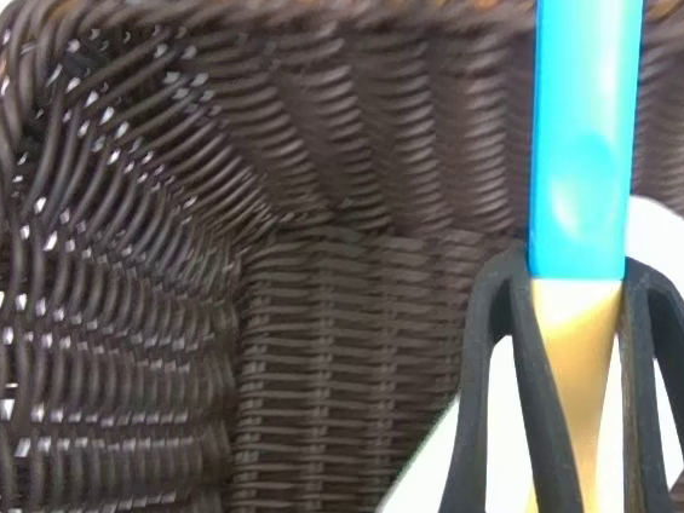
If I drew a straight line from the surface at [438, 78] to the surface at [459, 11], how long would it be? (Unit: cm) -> Straight line: 2.4 cm.
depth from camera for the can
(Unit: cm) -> I don't see the can anywhere in the frame.
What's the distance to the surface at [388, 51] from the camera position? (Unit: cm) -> Somewhere near 19.6 cm.
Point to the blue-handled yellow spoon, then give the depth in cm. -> [581, 105], 10.9 cm
